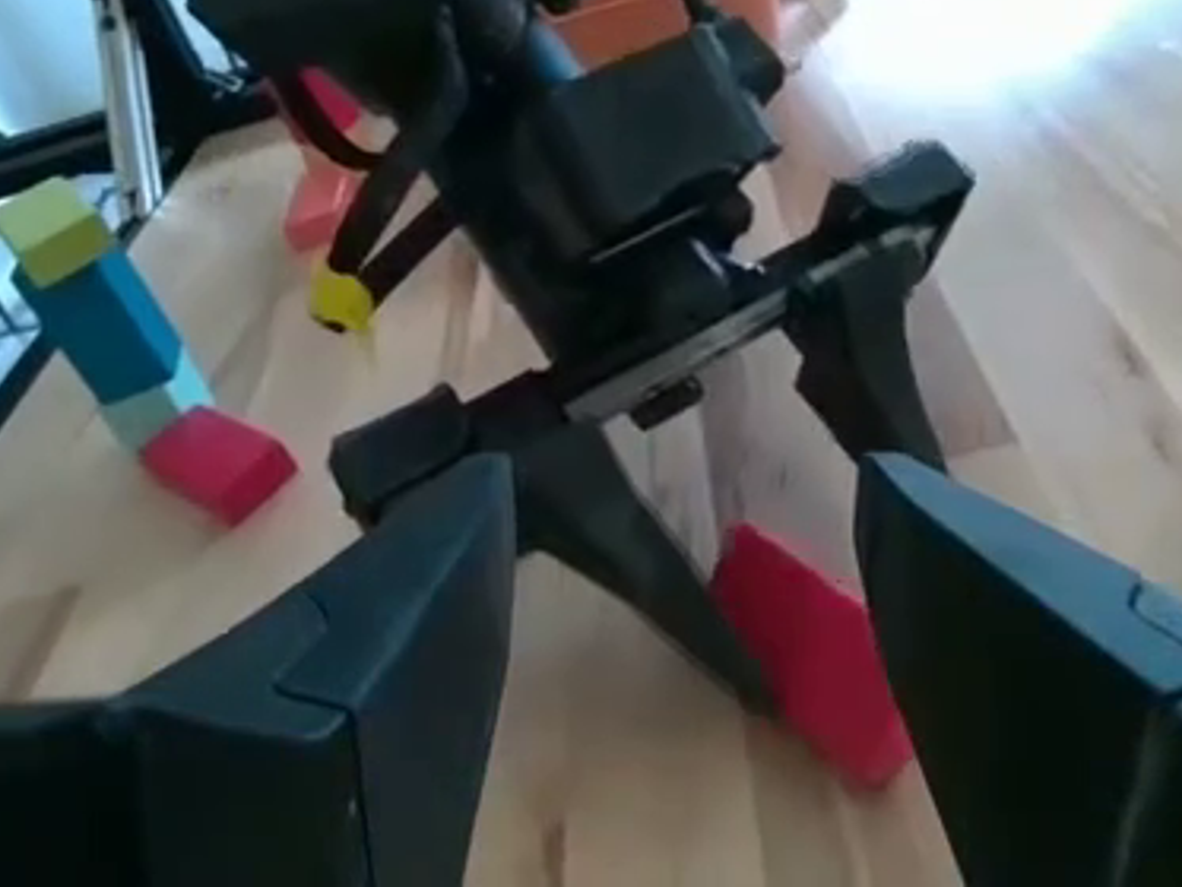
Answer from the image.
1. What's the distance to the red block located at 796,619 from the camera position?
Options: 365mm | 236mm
236mm
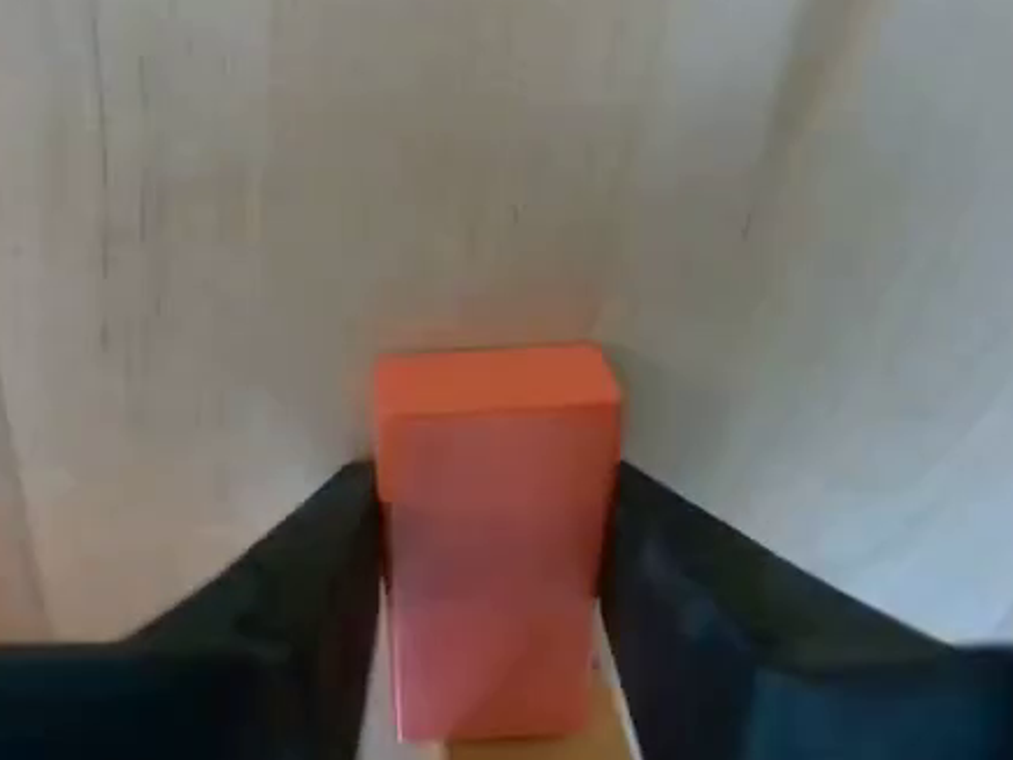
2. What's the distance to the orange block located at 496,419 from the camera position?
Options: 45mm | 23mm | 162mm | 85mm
85mm
